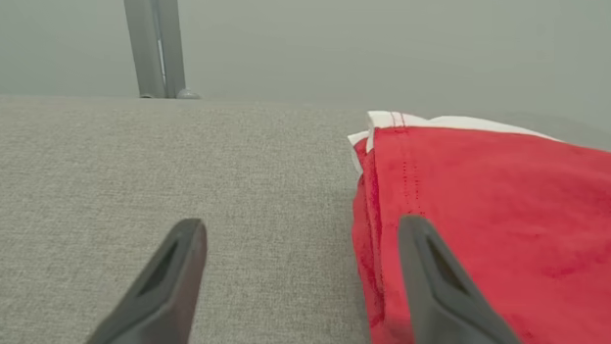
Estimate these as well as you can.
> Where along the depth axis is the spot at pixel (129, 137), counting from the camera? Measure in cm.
Looks like 35.3 cm.
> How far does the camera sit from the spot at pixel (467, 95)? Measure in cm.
Looks like 75.3 cm.
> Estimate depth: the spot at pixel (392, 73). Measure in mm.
It's about 738 mm away.
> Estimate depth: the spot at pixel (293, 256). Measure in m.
The camera is 0.252 m from the spot at pixel (293, 256).
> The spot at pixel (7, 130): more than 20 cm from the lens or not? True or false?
True
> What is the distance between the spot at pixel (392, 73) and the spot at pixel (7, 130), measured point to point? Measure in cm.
~53.2 cm
